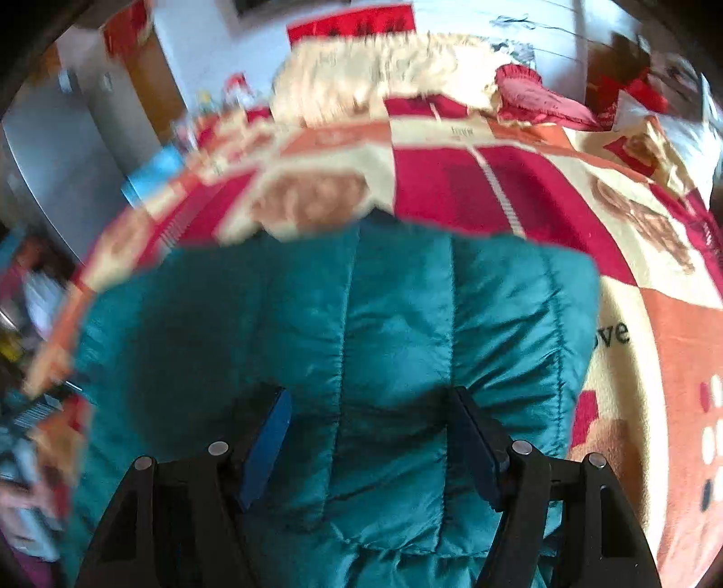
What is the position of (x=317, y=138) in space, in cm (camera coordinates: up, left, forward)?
(45.0, 11.5, 57.5)

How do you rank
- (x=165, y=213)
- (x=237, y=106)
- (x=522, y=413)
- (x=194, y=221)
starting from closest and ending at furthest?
(x=522, y=413) < (x=194, y=221) < (x=165, y=213) < (x=237, y=106)

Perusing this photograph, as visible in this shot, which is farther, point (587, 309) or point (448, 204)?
point (448, 204)

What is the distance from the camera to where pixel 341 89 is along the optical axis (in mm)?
660

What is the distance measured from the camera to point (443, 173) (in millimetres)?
340

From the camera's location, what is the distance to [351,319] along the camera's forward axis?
0.136 meters

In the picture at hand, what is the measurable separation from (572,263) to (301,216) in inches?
12.08

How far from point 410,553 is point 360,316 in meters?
0.125

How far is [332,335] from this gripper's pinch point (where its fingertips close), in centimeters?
3.4

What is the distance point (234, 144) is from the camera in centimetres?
64.0

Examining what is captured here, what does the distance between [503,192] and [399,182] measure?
0.138 metres

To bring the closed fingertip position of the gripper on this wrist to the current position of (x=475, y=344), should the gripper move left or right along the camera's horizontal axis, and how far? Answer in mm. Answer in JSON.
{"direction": "right", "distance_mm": 51}

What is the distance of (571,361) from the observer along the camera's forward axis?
0.115m

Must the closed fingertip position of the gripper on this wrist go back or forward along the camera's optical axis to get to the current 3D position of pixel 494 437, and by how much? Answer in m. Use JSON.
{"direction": "back", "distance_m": 0.053}

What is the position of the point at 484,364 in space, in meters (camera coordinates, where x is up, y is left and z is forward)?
(-0.020, -0.056, 0.121)

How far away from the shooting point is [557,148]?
1.184 feet

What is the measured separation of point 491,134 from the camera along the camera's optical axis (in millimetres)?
521

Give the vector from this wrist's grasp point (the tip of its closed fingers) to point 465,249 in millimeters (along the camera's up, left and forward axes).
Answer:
(76, -55, 16)

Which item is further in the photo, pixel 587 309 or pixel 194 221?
pixel 194 221

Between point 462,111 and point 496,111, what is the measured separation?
107 mm

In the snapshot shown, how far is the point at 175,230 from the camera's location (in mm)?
407

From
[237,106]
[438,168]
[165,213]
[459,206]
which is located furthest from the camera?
[237,106]

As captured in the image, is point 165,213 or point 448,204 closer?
point 448,204

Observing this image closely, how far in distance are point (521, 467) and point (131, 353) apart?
9.14 inches

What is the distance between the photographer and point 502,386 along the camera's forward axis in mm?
116

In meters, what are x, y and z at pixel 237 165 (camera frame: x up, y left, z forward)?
(0.368, 0.301, 0.538)

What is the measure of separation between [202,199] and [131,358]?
0.447 metres
